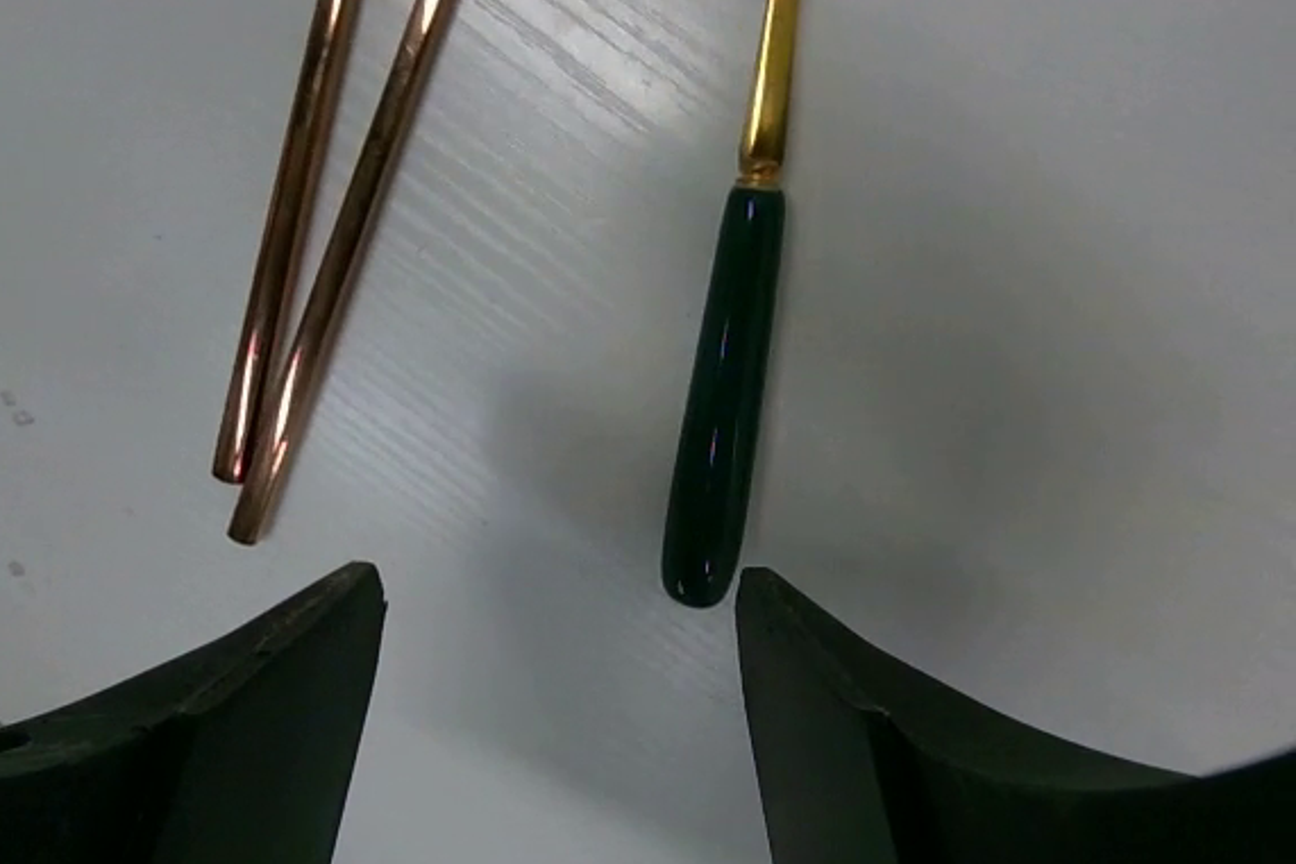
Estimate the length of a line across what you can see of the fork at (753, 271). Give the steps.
Actual size ≈ 1.2 cm
Edge pixels: (713, 265), (778, 275)
Size in the image = √((778 − 713)² + (275 − 265)²) = 66 px
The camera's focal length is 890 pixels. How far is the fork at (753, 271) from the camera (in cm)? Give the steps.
Depth = focal length × actual size ÷ size in the image = 890 × 1.2 ÷ 66 = 16.2 cm
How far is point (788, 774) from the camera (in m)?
0.112
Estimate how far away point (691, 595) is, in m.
0.177
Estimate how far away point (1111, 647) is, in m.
0.177
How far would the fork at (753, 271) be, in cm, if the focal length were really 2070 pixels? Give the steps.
Depth = focal length × actual size ÷ size in the image = 2070 × 1.2 ÷ 66 = 37.6 cm
